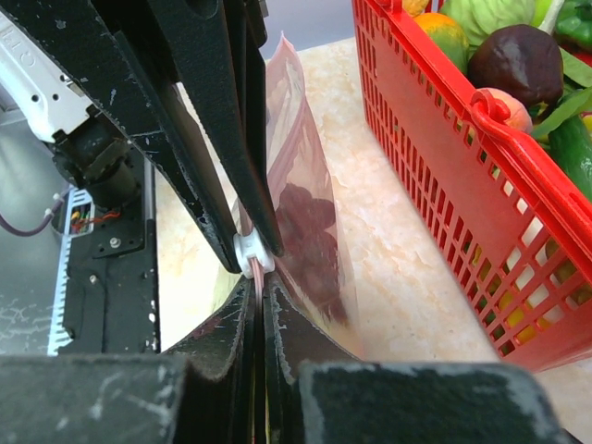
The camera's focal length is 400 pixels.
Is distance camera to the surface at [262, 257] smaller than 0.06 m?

no

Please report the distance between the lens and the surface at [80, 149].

The camera is 0.434 m from the surface at [80, 149].

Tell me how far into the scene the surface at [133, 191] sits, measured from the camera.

It's roughly 0.545 m from the lens.

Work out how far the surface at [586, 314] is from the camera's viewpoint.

Somewhere near 0.232 m.

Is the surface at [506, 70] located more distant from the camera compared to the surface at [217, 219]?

yes

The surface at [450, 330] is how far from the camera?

Looks like 0.413 m.

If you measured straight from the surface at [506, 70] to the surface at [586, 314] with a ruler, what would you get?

0.216 m or so.

